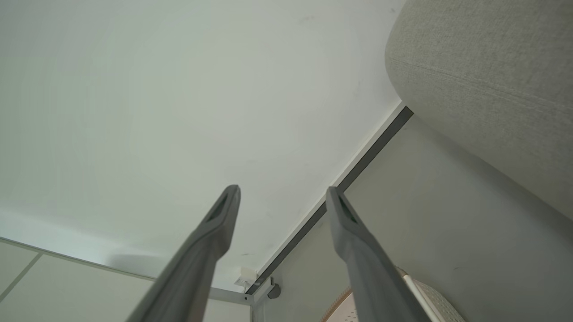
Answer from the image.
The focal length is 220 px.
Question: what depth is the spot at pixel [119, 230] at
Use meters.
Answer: 0.88 m

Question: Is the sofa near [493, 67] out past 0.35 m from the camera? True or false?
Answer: False

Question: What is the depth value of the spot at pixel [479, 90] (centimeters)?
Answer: 20 cm

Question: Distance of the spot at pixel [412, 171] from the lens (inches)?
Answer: 24 in

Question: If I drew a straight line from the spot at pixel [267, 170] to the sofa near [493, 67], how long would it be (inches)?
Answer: 25 in

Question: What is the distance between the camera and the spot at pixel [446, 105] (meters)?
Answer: 0.25 m

